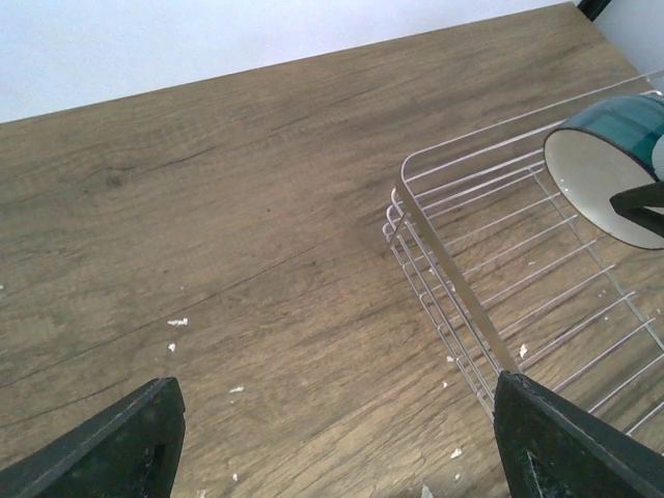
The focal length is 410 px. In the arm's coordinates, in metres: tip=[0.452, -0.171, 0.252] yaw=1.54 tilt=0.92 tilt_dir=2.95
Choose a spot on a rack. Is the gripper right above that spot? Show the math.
Rack: at (515, 279)
Spot straight below the gripper: (273, 440)
Offset right in the picture ≈ 0.231 m
Offset up in the picture ≈ 0.147 m
Picture right, in the arm's axes = (cos(yaw), sin(yaw)) = (cos(1.54), sin(1.54)) = (0.031, 1.000)
Picture up, in the arm's axes = (-sin(yaw), cos(yaw)) = (-1.000, 0.031)
Move = offset right · picture right + offset up · picture up = 0.231 · (0.031, 1.000) + 0.147 · (-1.000, 0.031) = (-0.140, 0.236) m
New position = tip + move = (0.452, -0.171) + (-0.140, 0.236) = (0.312, 0.065) m
Distance to move = √((-0.140)² + 0.236²) = 0.274 m
Lined up (within 0.02 m)? 0.274 ≥ 0.02, so no
